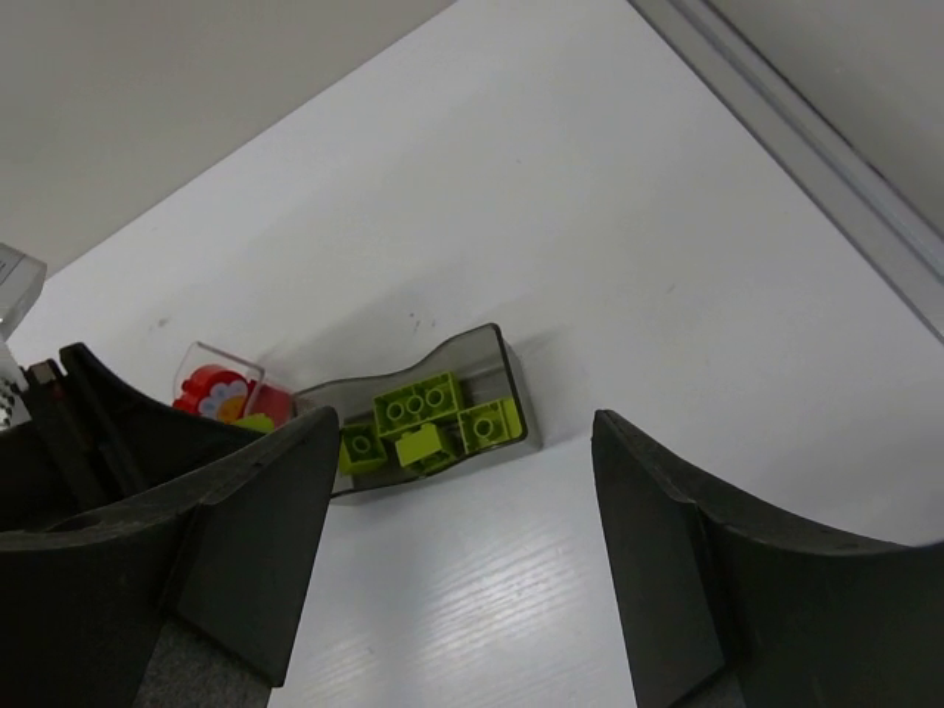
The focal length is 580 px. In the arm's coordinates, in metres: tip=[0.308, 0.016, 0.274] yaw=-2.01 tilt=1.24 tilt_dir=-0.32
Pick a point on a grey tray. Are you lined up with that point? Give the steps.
Grey tray: pixel (490, 344)
Spot straight below the gripper: (616, 506)
Gap right in the image ~ -0.073 m
Gap up in the image ~ 0.107 m
Image right, in the arm's axes = (cos(yaw), sin(yaw)) = (cos(-2.01), sin(-2.01)) = (-0.425, -0.905)
Image up, in the arm's axes = (-sin(yaw), cos(yaw)) = (0.905, -0.425)
Move = gap right * image right + gap up * image up = -0.073 * (-0.425, -0.905) + 0.107 * (0.905, -0.425) = (0.128, 0.021) m
Goal = tip + move = (0.308, 0.016) + (0.128, 0.021) = (0.436, 0.037) m
Distance to move = sqrt(0.128**2 + 0.021**2) = 0.130 m
Lined up (within 0.02 m)? 0.130 >= 0.02, so no
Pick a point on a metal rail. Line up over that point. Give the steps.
Metal rail: pixel (826, 140)
Spot straight below the gripper: (616, 506)
Gap right in the image ~ 0.170 m
Gap up in the image ~ 0.254 m
Image right, in the arm's axes = (cos(yaw), sin(yaw)) = (cos(-2.01), sin(-2.01)) = (-0.425, -0.905)
Image up, in the arm's axes = (-sin(yaw), cos(yaw)) = (0.905, -0.425)
Move = gap right * image right + gap up * image up = 0.170 * (-0.425, -0.905) + 0.254 * (0.905, -0.425) = (0.158, -0.262) m
Goal = tip + move = (0.308, 0.016) + (0.158, -0.262) = (0.466, -0.246) m
Distance to move = sqrt(0.158**2 + (-0.262)**2) = 0.306 m
Lined up before moving (within 0.02 m)? 0.306 >= 0.02, so no
